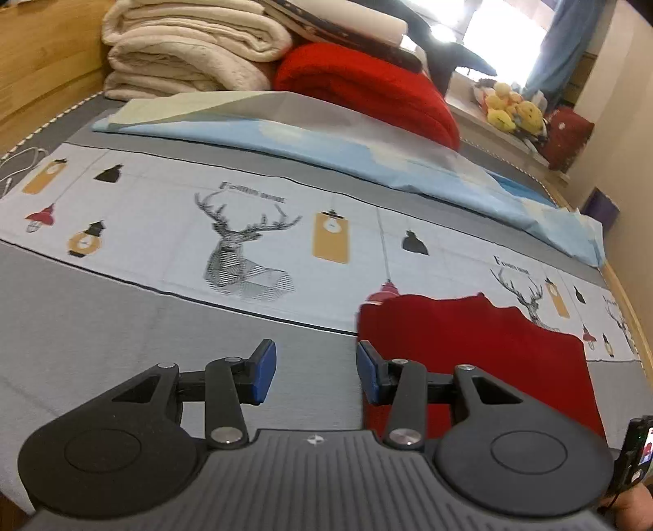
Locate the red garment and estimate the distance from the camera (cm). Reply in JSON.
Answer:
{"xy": [482, 347], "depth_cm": 43.4}

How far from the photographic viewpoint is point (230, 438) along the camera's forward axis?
0.192 feet

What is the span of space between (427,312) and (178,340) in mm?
360

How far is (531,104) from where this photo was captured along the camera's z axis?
1.127 m

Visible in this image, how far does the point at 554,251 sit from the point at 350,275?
81.7cm

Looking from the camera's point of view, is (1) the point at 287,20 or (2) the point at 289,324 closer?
(2) the point at 289,324

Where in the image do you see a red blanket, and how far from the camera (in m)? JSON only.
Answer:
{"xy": [367, 94], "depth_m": 0.700}

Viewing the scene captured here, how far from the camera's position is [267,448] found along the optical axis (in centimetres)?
5.6

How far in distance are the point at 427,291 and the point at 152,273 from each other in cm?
43.5

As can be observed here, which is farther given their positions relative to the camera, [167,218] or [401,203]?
[401,203]

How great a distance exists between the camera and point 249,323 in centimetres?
37.3

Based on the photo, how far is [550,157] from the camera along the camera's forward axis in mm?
1218

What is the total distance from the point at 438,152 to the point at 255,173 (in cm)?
55.7

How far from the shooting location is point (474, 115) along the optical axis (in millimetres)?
1188

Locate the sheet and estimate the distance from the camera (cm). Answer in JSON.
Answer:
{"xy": [143, 229], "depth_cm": 42.0}

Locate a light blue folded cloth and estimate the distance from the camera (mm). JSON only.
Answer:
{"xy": [327, 143], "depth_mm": 725}

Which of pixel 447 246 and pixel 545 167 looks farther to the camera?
pixel 545 167

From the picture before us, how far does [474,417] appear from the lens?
6.3cm

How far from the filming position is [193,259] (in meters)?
0.412

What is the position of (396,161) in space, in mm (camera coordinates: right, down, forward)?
(216, -309, 780)

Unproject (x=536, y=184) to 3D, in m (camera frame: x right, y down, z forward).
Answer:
(1.141, -0.464, 1.247)
